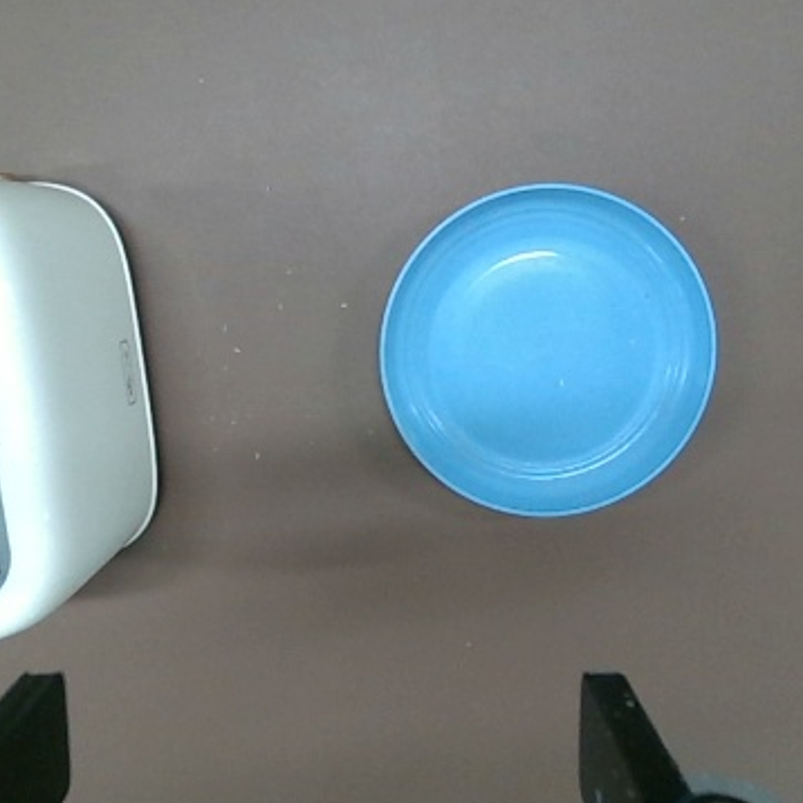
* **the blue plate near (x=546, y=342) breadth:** 8in
